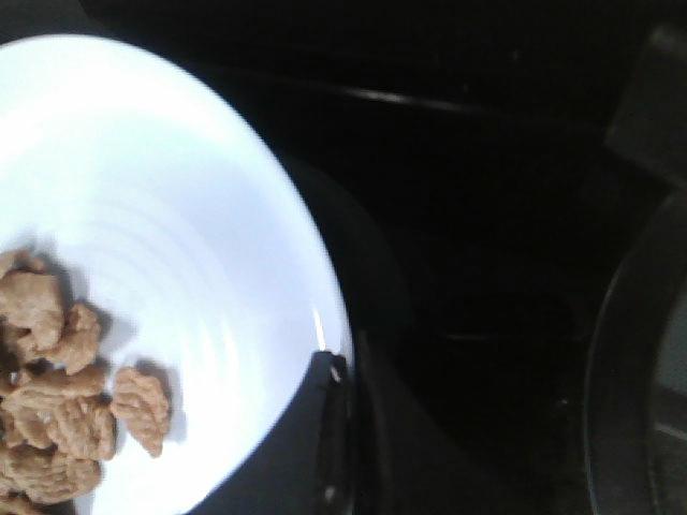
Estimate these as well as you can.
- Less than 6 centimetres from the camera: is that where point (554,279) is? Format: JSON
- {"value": false}
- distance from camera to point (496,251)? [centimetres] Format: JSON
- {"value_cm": 14.3}
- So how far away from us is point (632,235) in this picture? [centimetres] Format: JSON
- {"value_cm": 13.1}
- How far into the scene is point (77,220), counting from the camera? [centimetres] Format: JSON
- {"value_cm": 16.8}
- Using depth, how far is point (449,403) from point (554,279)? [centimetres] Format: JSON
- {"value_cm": 4.2}
